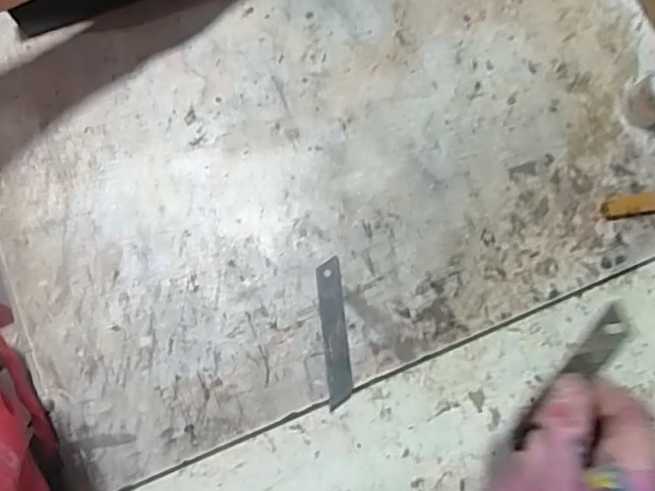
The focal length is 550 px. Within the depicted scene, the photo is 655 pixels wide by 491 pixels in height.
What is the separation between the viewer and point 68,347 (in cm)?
38.0

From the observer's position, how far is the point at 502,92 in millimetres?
441

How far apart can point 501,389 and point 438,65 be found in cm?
25.2

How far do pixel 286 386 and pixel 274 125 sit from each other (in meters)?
0.196

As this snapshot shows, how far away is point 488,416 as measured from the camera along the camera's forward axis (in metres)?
0.412

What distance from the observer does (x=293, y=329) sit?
39.5 cm

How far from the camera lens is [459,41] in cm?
44.6

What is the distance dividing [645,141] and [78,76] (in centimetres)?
44.6

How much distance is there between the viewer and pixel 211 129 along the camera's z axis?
1.372 ft

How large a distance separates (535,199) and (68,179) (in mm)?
354

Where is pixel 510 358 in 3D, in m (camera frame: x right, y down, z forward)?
(0.134, 0.083, 0.422)

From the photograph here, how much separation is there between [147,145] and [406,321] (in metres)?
0.235

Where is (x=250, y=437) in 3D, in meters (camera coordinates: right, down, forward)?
(-0.056, 0.138, 0.395)

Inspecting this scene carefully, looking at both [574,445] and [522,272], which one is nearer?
[574,445]

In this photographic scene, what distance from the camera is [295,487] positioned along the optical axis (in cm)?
39.2

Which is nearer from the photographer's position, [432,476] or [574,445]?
[574,445]

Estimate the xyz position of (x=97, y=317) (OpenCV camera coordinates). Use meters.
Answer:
(-0.166, 0.052, 0.386)

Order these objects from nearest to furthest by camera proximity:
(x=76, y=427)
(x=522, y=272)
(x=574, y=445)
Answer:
(x=574, y=445) < (x=76, y=427) < (x=522, y=272)

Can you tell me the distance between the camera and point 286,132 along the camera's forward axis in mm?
422

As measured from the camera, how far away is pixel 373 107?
1.412 feet

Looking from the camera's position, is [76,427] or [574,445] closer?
[574,445]

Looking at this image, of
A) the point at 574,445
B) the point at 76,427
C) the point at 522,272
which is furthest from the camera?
the point at 522,272

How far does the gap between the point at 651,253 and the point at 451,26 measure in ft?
0.753
